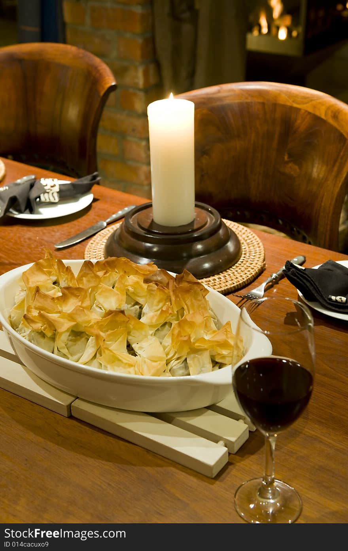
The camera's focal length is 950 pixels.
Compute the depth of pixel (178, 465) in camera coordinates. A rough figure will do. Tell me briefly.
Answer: The depth is 109 cm.
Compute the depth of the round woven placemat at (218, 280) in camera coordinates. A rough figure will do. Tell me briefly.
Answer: The depth is 141 cm.
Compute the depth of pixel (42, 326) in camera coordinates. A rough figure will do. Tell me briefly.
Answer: The depth is 115 cm.
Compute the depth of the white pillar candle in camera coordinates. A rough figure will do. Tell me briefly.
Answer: The depth is 141 cm.
